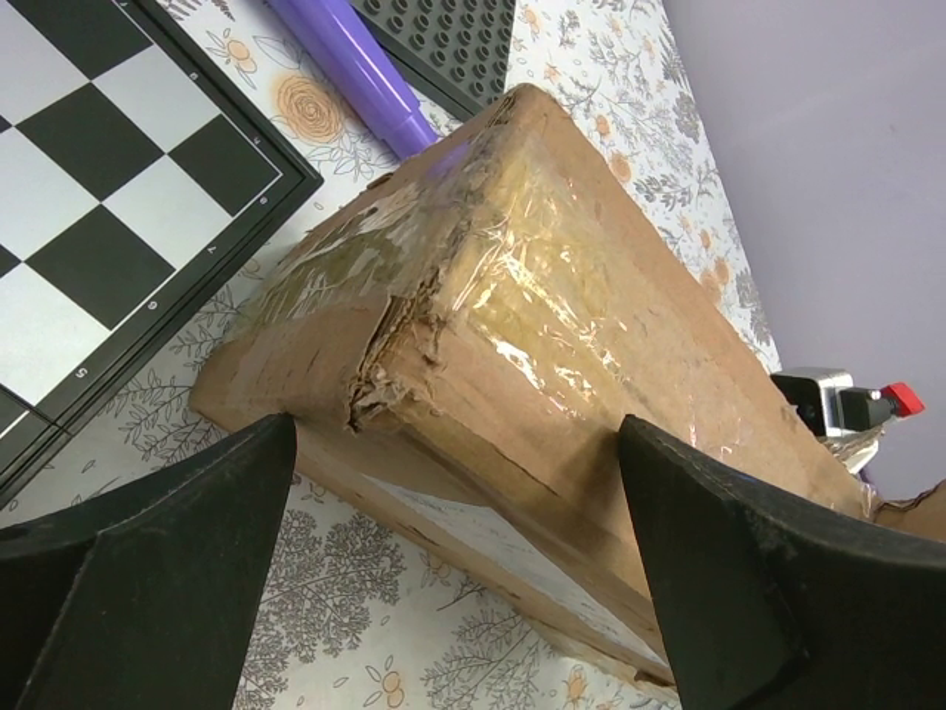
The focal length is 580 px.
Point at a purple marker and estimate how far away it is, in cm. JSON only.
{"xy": [330, 30], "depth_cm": 29.5}
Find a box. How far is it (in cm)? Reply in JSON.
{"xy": [461, 336], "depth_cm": 11.4}
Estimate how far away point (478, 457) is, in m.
0.12
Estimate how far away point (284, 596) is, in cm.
25.2
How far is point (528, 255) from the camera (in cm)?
13.1
